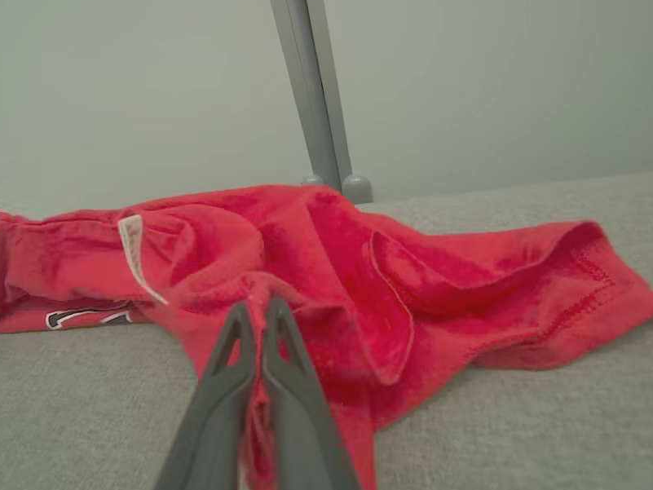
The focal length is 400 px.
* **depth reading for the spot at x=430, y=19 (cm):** 47.3
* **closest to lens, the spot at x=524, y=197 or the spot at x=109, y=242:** spot at x=109, y=242
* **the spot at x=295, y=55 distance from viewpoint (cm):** 52.7
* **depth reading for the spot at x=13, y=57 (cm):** 55.6
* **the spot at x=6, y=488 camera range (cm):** 15.2
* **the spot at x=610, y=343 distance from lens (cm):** 17.0
